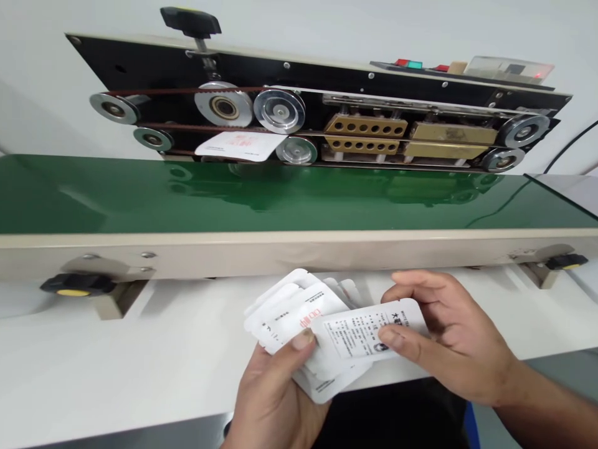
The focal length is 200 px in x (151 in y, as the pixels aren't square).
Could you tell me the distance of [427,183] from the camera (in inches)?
11.07

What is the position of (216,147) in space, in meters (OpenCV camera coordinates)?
(-0.071, -0.093, 0.205)

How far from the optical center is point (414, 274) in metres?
0.137

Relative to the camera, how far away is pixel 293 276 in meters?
0.200

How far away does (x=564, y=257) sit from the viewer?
16.9 centimetres

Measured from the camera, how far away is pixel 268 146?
0.667 feet

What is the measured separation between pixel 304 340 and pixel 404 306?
8.7 cm

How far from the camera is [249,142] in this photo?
0.681 feet

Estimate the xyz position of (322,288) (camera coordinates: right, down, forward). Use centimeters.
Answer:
(2.2, 7.5, 17.7)

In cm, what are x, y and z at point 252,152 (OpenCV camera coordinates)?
(-3.9, -8.5, 19.5)

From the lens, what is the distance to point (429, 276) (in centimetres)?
13.2

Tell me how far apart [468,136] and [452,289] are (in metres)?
0.241

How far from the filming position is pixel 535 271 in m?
0.224

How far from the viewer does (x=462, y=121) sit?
21.4 cm

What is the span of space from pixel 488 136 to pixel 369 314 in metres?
0.304
